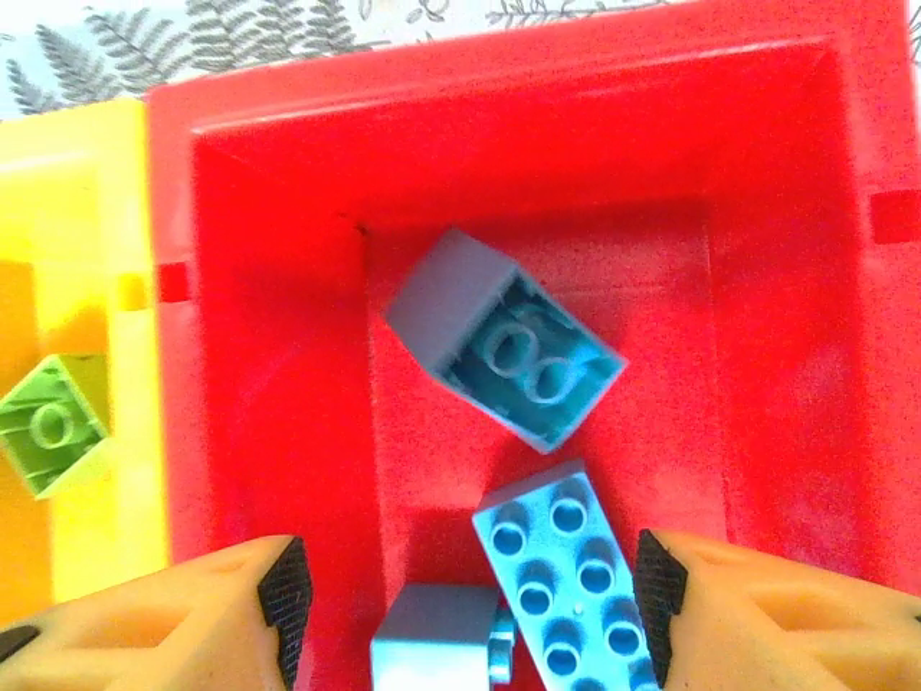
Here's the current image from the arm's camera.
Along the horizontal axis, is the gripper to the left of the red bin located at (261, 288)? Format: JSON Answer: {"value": false}
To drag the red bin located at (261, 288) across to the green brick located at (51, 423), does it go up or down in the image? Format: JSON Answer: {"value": "down"}
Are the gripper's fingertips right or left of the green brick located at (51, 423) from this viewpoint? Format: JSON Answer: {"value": "right"}
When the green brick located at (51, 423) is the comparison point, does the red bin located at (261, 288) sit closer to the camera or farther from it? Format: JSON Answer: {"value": "closer"}
